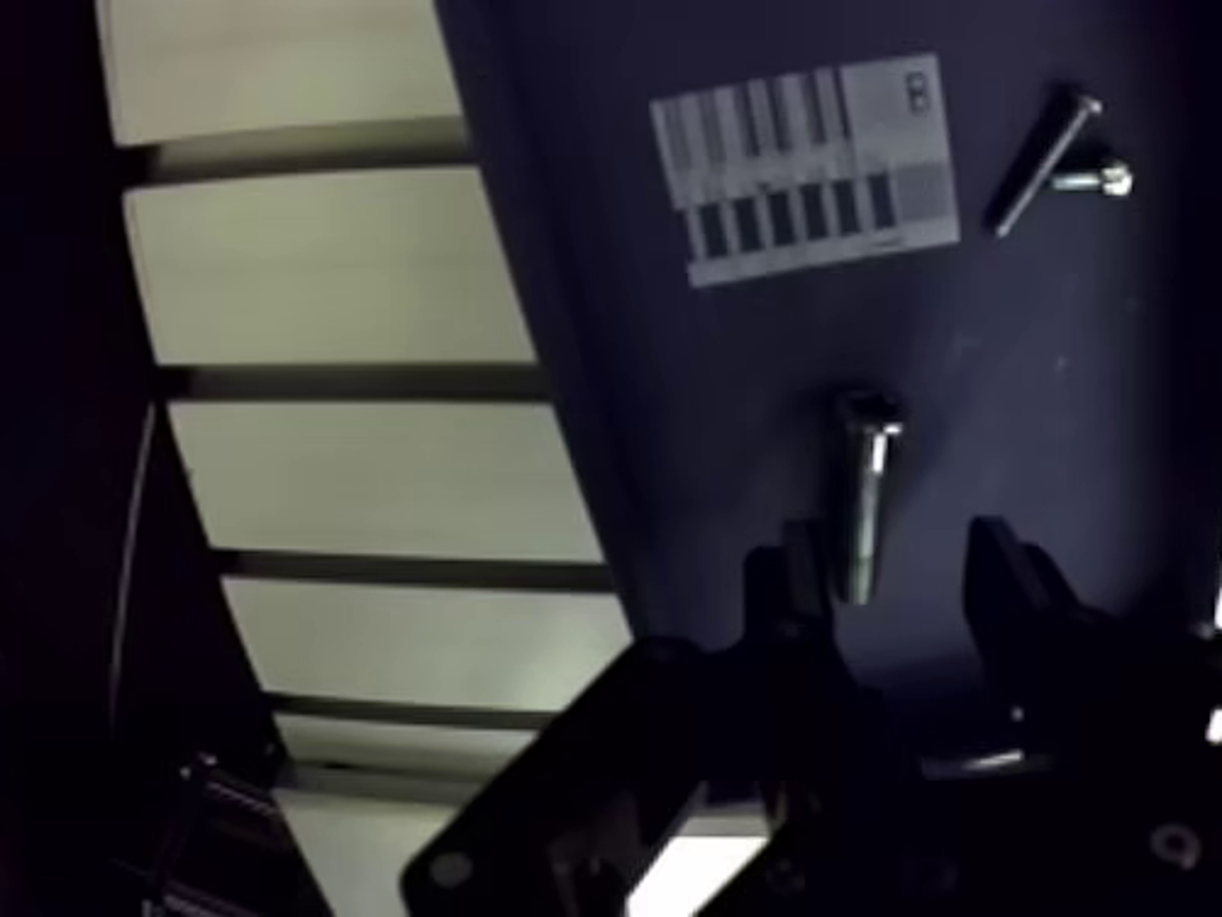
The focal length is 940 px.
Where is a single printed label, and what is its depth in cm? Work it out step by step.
Pixel: (801, 164)
Edges: (669, 194), (950, 144)
Apparent span = sqrt((950 - 669)**2 + (194 - 144)**2) = 285 px
Physical span ~ 5.1 cm
Depth = focal length * physical span / apparent span = 940 * 5.1 / 285 = 16.8 cm
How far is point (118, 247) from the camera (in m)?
0.165
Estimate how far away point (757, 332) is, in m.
0.175
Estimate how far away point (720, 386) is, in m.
0.181
